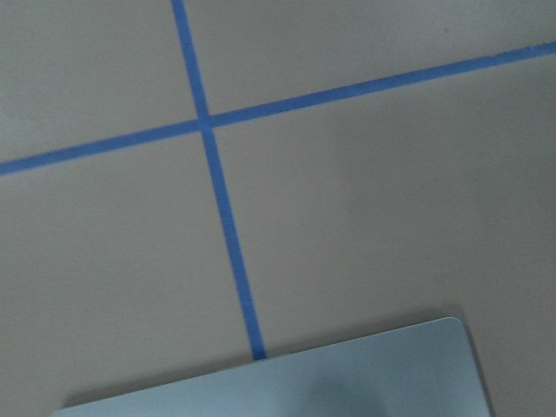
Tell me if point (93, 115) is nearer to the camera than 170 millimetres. No
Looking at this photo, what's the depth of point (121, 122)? 319 millimetres
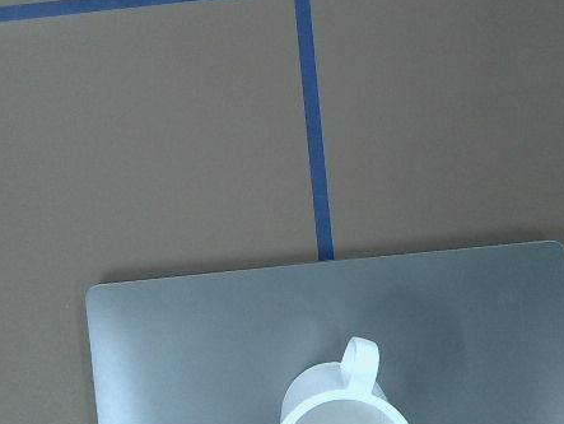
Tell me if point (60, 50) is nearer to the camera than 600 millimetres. Yes
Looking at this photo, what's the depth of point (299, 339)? 383 millimetres
